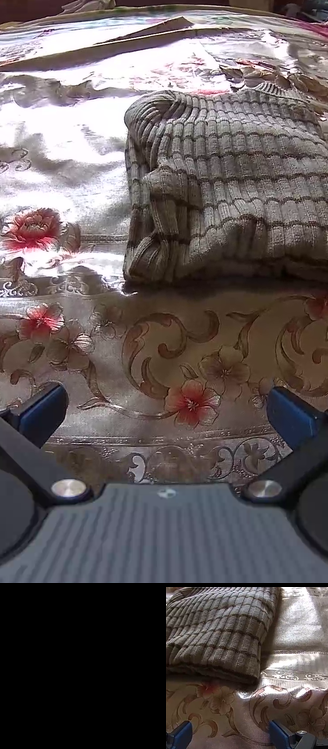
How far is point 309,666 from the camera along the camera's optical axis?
0.223m

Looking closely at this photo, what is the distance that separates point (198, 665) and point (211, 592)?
0.178 meters

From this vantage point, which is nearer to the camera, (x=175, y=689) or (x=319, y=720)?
(x=319, y=720)

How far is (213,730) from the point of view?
17.4 cm

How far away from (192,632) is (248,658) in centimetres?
9.3

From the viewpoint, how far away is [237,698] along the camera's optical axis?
18.5 cm

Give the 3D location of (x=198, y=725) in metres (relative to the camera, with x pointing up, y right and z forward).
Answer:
(-0.060, -0.050, 0.181)

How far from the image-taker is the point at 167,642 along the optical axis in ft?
0.757

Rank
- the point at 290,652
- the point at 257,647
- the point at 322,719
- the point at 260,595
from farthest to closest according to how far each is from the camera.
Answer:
the point at 260,595 > the point at 290,652 > the point at 257,647 > the point at 322,719

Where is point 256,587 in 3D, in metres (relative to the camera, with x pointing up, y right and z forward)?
(0.145, 0.018, 0.316)

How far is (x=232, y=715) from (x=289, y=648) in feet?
0.411

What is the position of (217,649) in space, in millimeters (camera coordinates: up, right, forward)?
(20, -32, 202)

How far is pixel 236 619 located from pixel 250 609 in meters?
0.026

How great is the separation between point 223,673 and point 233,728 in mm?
61

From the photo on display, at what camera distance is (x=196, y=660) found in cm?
19.9

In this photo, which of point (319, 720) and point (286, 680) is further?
point (286, 680)

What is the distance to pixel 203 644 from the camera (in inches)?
8.17

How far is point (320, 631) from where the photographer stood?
10.41 inches

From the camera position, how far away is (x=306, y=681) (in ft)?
0.656

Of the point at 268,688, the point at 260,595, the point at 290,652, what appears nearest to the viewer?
the point at 268,688

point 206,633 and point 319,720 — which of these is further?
point 206,633

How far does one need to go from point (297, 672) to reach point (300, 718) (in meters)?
0.065

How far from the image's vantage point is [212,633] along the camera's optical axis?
219 mm
